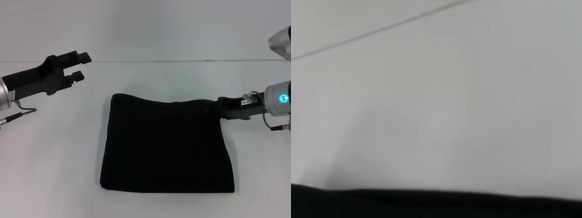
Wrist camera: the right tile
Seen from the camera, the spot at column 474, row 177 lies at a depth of 28cm.
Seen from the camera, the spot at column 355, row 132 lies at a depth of 36cm.
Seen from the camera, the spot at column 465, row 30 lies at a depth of 34cm.
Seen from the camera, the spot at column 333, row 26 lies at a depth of 45cm.
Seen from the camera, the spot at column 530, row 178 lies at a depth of 25cm.
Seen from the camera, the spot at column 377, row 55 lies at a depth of 39cm.
